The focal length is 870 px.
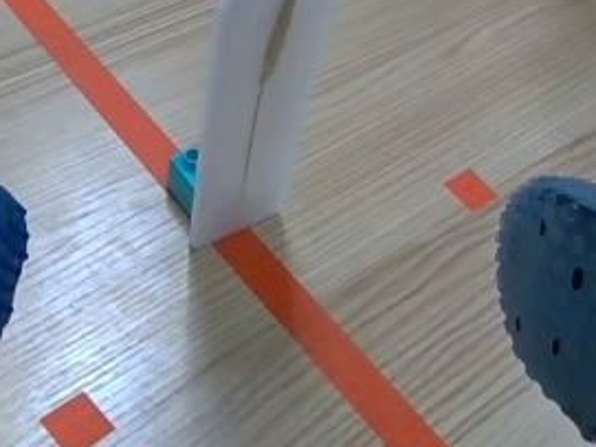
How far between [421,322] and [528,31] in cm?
22.3

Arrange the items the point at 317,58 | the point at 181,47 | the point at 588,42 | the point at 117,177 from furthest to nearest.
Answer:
the point at 588,42 → the point at 181,47 → the point at 117,177 → the point at 317,58

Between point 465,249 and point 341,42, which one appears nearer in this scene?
point 465,249

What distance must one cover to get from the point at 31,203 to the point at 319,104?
0.157 meters

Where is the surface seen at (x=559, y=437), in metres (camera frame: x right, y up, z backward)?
(0.101, -0.083, -0.355)

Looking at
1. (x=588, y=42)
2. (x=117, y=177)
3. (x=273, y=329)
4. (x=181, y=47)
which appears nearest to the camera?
(x=273, y=329)

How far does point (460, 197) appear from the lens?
0.424 meters

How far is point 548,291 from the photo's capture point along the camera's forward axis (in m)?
0.119

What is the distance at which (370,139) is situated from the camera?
0.438 metres

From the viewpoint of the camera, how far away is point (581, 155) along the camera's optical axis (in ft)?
1.504

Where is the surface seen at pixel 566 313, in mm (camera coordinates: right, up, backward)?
(34, -11, -116)

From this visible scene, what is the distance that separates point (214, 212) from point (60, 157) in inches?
3.34

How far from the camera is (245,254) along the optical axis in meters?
0.380

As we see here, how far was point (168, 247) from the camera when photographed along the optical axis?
0.374 metres

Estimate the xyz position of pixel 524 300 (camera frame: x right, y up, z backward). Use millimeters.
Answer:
(31, -11, -125)

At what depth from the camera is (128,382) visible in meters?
0.332

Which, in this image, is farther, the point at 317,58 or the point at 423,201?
the point at 423,201

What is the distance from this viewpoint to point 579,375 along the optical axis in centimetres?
11.5

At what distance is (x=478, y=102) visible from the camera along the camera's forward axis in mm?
469

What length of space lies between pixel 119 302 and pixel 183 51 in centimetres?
16.0

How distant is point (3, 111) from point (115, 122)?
55mm

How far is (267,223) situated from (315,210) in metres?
0.025

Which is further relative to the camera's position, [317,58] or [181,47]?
[181,47]
